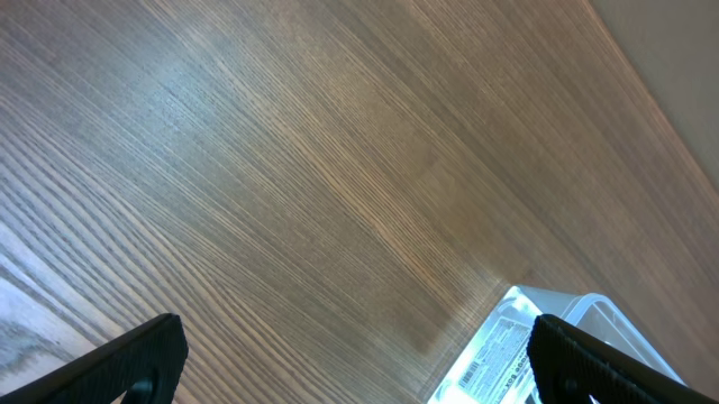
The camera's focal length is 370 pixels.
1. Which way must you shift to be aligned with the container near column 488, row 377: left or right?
right
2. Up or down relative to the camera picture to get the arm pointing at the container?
down
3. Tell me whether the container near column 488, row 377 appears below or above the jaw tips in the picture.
below
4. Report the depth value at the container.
0.312 m
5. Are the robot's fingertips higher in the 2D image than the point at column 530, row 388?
yes
